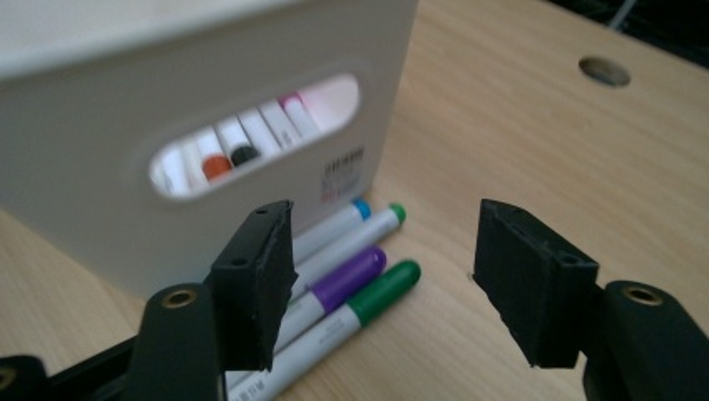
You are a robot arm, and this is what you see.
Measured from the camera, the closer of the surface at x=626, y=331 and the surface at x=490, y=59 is the surface at x=626, y=331.
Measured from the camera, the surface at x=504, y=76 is 13.2 in away.
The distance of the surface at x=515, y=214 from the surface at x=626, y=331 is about 1.5 in.
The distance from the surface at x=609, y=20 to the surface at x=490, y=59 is 72.3 in.
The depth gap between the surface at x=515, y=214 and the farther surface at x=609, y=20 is 62.4 in.
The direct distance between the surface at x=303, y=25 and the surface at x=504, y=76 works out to 11.1 in.
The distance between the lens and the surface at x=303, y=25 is 4.2 in.
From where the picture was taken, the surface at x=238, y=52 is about 3.9 in away.
